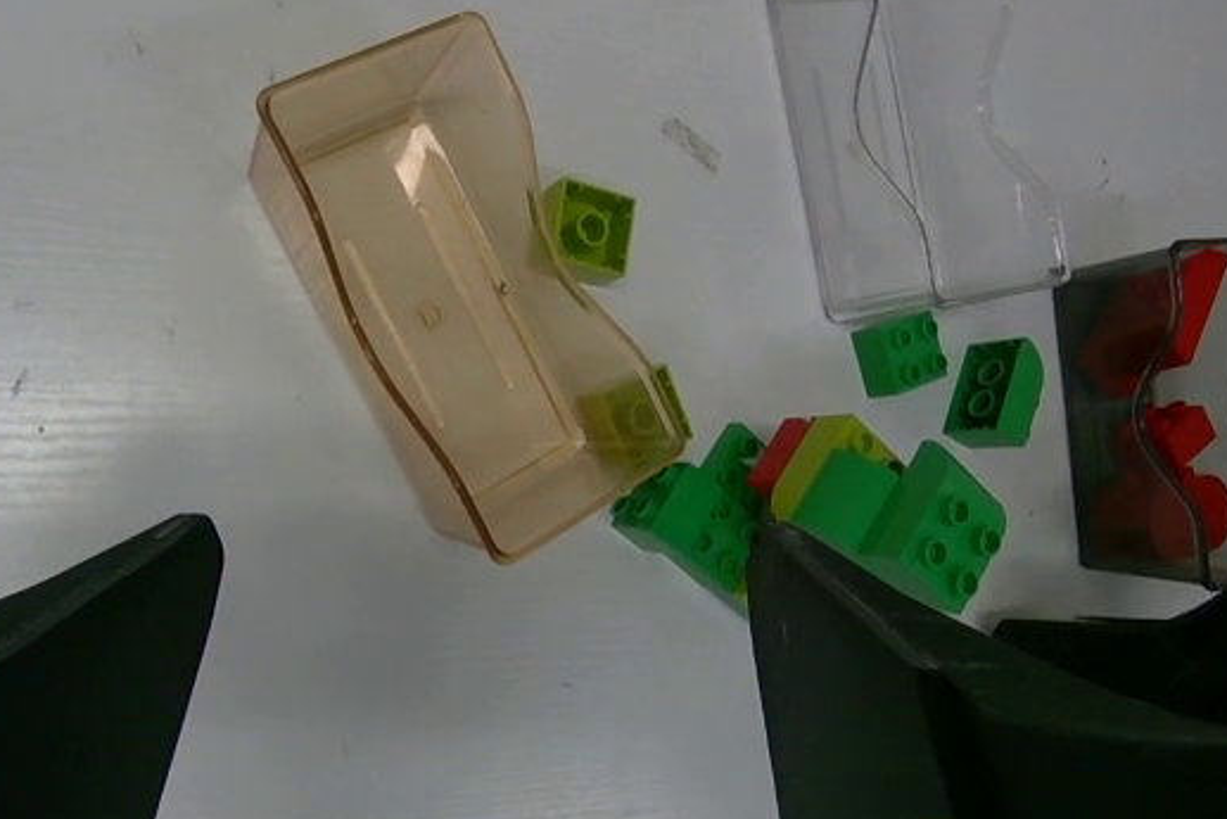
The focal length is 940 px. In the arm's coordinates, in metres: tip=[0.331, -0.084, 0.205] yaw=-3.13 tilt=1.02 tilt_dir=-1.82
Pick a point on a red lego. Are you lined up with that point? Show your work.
Red lego: at (767, 471)
Spot straight below the gripper: (275, 525)
Error right in the image ≈ 0.172 m
Error up in the image ≈ 0.021 m
Image right, in the arm's axes = (cos(yaw), sin(yaw)) = (cos(-3.13), sin(-3.13)) = (-1.000, -0.012)
Image up, in the arm's axes = (-sin(yaw), cos(yaw)) = (0.012, -1.000)
Move = error right · image right + error up · image up = 0.172 · (-1.000, -0.012) + 0.021 · (0.012, -1.000) = (-0.172, -0.023) m
Goal = tip + move = (0.331, -0.084) + (-0.172, -0.023) = (0.159, -0.107) m
Distance to move = √((-0.172)² + (-0.023)²) = 0.174 m
Lined up (within 0.02 m)? 0.174 ≥ 0.02, so no
